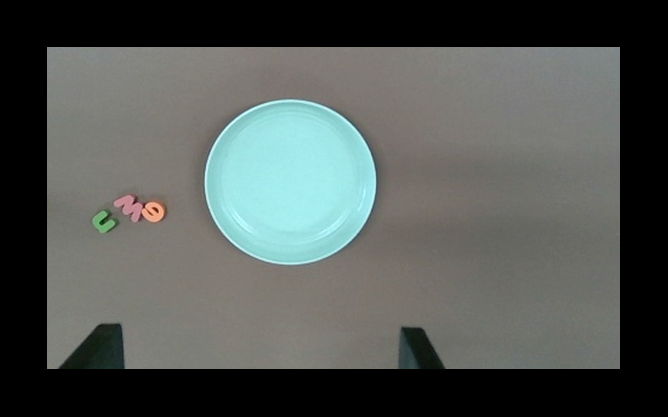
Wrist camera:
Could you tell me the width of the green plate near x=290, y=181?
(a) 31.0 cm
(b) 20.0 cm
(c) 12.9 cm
b
